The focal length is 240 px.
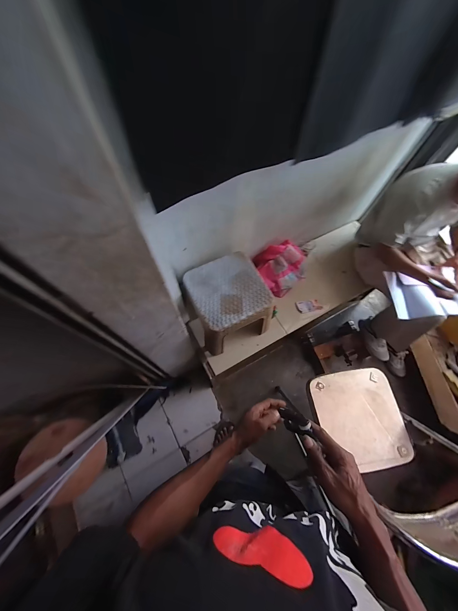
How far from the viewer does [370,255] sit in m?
1.227

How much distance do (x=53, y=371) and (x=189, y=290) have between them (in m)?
0.552

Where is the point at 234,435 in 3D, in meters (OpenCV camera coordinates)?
(0.012, 0.269, 0.487)

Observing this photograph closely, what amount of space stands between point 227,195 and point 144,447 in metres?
1.217

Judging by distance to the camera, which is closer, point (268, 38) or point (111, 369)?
point (268, 38)

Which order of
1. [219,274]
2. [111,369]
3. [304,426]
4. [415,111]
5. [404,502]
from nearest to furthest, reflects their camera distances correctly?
[304,426] < [415,111] < [219,274] < [111,369] < [404,502]

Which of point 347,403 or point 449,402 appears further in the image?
point 449,402

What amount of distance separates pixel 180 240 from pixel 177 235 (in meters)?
0.028

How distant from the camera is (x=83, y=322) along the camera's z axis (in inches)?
19.27

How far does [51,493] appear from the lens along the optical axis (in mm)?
726

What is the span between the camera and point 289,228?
109.5cm

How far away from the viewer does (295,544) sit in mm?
257

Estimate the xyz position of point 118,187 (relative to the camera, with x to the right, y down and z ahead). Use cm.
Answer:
(-13.9, -14.8, 29.6)

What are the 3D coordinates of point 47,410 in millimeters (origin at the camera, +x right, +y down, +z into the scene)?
(-701, 406, 910)

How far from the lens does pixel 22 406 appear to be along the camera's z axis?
82.0cm

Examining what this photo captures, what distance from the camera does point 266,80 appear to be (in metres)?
0.523

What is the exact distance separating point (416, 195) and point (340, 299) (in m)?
0.569

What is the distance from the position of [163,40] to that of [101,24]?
0.407ft

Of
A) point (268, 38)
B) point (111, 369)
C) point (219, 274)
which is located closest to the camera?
point (268, 38)

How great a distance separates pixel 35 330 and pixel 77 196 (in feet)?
1.918

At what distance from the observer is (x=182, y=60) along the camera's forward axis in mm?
443

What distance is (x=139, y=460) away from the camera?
1.151 m

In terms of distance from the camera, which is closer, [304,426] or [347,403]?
[304,426]
